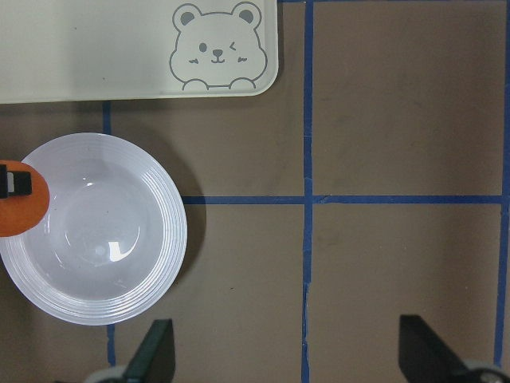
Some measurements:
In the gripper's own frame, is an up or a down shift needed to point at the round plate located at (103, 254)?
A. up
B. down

B

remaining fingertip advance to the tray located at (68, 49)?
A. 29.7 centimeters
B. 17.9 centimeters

A

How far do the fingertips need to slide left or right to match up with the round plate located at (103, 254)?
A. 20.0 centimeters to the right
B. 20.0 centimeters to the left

B

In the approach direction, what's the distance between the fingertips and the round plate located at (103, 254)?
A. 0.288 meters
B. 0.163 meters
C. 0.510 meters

A

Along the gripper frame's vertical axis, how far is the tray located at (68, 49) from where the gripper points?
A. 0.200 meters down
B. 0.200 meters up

B

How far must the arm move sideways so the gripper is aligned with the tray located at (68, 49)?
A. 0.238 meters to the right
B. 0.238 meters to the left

B

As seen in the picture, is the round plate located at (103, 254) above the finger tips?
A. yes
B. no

A

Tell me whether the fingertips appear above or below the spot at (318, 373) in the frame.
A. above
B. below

A

